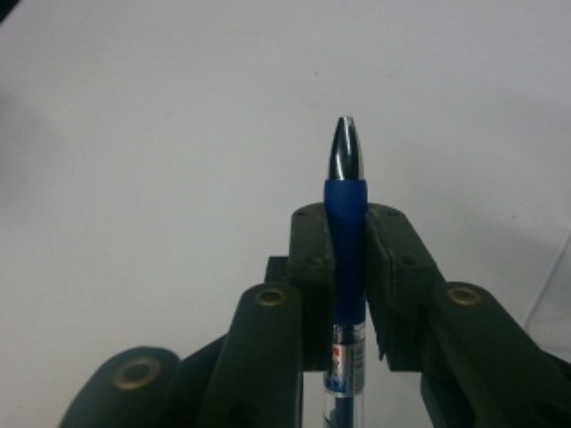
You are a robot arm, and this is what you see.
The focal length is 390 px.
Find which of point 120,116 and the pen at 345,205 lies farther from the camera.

Point 120,116

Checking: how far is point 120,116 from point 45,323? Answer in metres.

~0.148 m

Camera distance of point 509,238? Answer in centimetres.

~16.7 cm

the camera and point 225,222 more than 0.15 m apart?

Yes

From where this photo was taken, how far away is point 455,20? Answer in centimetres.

~21.0 cm

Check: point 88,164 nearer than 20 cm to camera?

No

